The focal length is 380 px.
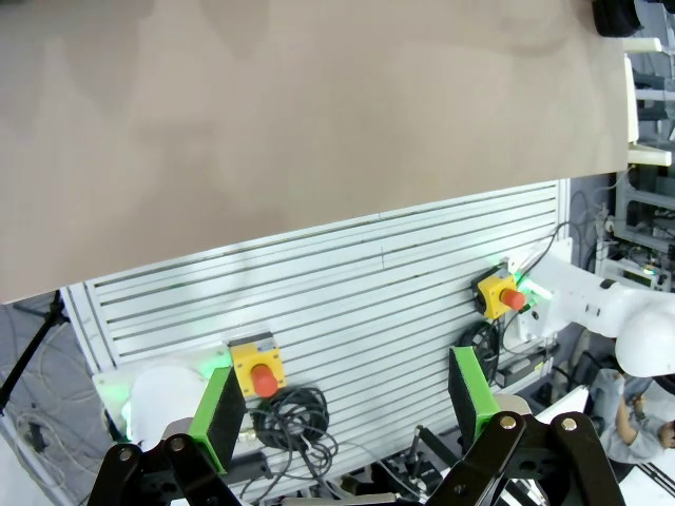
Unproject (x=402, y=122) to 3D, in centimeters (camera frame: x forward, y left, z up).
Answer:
(45.6, -7.5, 17.0)

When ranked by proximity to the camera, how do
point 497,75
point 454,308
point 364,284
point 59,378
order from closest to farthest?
1. point 497,75
2. point 364,284
3. point 454,308
4. point 59,378

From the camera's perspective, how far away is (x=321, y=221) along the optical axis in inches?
17.87

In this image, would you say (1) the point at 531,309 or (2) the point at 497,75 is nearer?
(2) the point at 497,75

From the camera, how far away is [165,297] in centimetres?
53.8

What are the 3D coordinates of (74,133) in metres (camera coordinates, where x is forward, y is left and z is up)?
(0.316, 0.279, 0.131)

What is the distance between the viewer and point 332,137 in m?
0.429

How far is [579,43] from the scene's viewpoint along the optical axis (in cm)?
54.3

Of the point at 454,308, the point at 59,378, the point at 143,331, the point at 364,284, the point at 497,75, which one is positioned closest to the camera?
the point at 497,75

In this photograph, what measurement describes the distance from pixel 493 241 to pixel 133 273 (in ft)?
2.202

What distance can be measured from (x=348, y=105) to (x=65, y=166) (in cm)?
32.6

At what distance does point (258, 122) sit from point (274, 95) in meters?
0.035

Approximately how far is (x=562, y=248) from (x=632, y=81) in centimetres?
84.5

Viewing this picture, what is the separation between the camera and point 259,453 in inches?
25.92

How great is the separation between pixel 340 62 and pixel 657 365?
0.699 metres

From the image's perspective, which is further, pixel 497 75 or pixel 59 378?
pixel 59 378

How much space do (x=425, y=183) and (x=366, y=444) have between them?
590 mm

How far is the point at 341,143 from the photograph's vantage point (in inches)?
17.12

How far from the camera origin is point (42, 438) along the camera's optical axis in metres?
1.154

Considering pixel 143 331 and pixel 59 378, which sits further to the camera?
pixel 59 378

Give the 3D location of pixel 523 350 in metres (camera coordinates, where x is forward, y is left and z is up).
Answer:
(0.880, -0.460, -0.233)

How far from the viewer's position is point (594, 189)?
1978mm

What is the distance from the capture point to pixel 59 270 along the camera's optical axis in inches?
13.66
